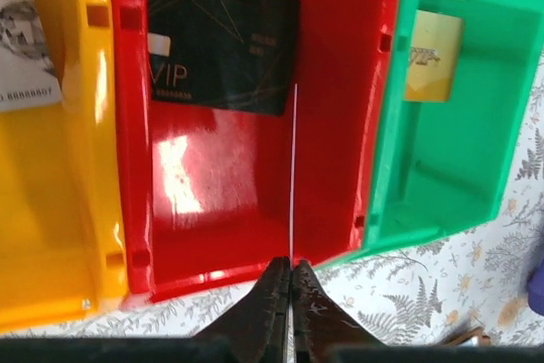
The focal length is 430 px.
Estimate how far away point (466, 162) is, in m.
0.300
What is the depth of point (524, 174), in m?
0.439
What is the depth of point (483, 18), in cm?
26.7
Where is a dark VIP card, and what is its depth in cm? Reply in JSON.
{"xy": [224, 26], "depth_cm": 20.8}
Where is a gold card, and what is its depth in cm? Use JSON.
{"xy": [437, 28], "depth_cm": 27.0}
